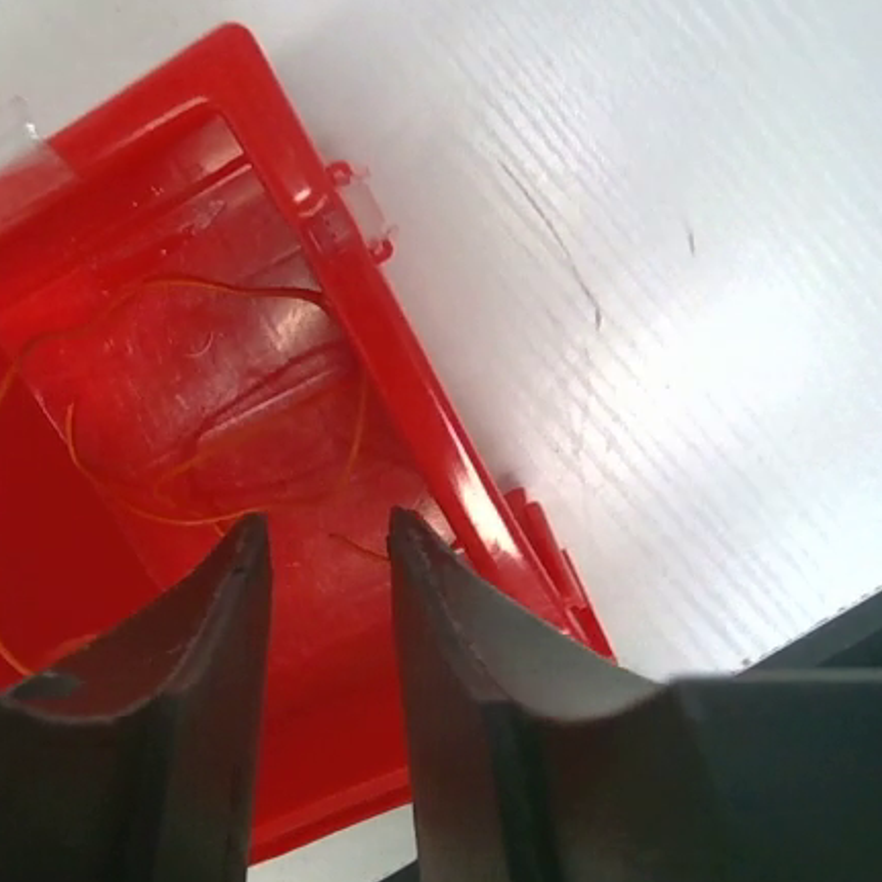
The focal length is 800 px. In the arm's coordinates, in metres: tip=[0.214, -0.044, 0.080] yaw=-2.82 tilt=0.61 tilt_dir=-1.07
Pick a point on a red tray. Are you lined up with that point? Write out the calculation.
Red tray: pixel (207, 400)
Where the gripper would land if lowered vertically: (361, 431)
Error right in the image ≈ -0.041 m
Error up in the image ≈ 0.007 m
Image right, in the arm's axes = (cos(yaw), sin(yaw)) = (cos(-2.82), sin(-2.82)) = (-0.949, -0.316)
Image up, in the arm's axes = (-sin(yaw), cos(yaw)) = (0.316, -0.949)
Move = error right · image right + error up · image up = -0.041 · (-0.949, -0.316) + 0.007 · (0.316, -0.949) = (0.041, 0.006) m
Target = tip + move = (0.214, -0.044) + (0.041, 0.006) = (0.255, -0.038) m
Length of the move = √(0.041² + 0.006²) = 0.041 m
Lined up (within 0.02 m)? 0.041 ≥ 0.02, so no
